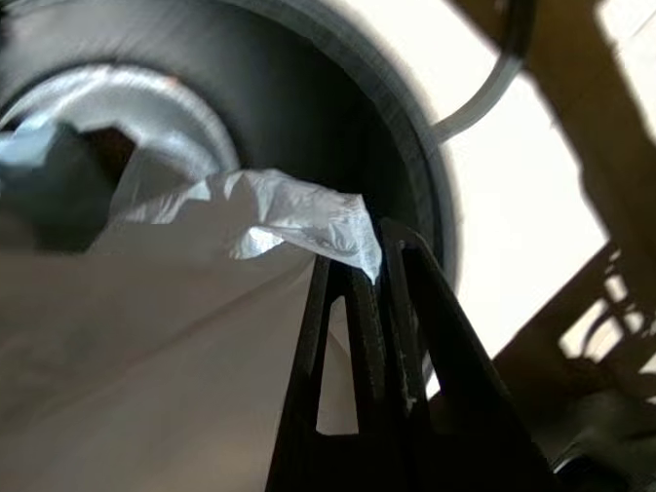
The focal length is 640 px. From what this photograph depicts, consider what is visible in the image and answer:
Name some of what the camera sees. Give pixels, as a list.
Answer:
- new bag [12, 381]

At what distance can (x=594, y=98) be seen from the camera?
0.672 metres

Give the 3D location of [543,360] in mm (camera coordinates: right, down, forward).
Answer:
(231, 124, 687)

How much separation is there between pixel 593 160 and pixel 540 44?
5.35 inches

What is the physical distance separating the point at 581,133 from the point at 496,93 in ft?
0.374

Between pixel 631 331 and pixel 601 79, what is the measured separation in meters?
0.283

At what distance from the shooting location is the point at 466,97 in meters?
0.615

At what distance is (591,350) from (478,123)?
0.951 feet

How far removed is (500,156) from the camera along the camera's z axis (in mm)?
640

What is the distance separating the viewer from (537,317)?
2.212 feet

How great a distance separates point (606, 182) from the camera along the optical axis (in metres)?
0.692

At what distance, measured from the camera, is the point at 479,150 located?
0.631 meters

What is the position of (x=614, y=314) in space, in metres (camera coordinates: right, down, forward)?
(0.319, 0.076, 0.717)

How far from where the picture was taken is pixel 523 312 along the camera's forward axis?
667mm

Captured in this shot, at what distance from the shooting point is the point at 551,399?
69.9 centimetres
